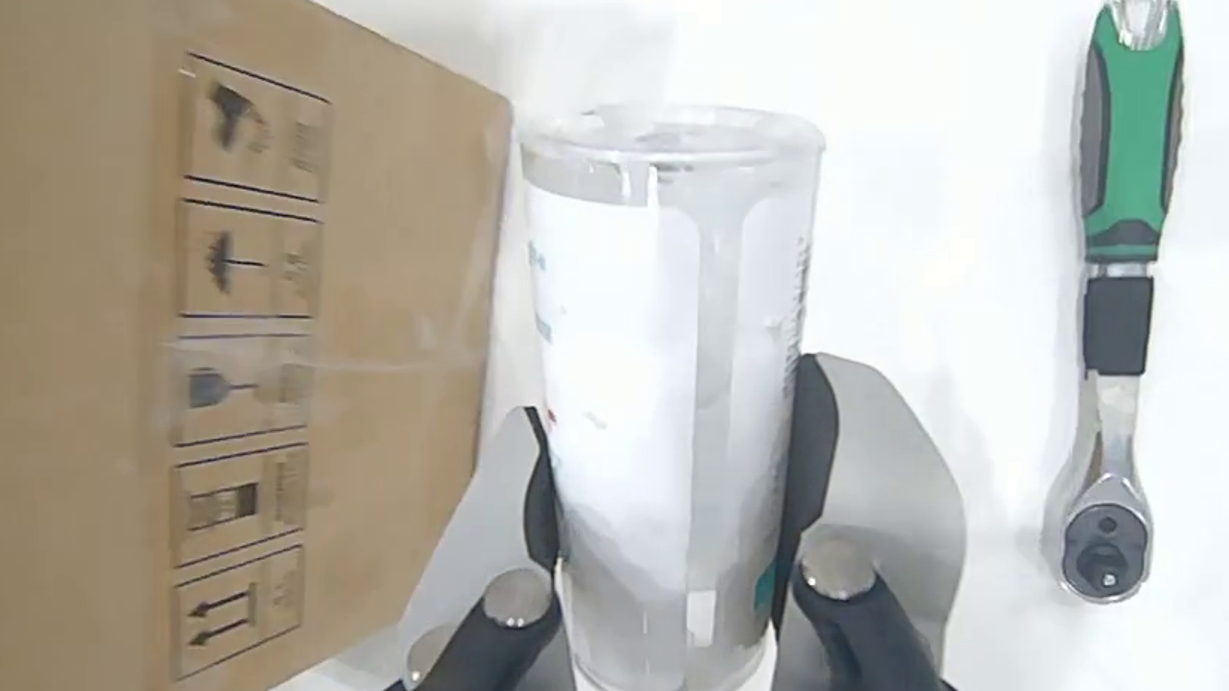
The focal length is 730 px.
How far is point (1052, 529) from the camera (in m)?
0.272
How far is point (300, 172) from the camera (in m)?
0.224
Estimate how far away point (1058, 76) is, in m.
0.255
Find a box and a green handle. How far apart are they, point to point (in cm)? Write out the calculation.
Box: at (127, 248), depth ≈ 17.5 cm
Green handle: at (1129, 105), depth ≈ 22.7 cm
Offset across the image ≈ 28.6 cm
Depth offset = 22.7 - 17.5 = 5.2 cm
Straight-line distance = √(offset across the image² + depth offset²) = √(28.6² + 5.2²) = 29.1 cm
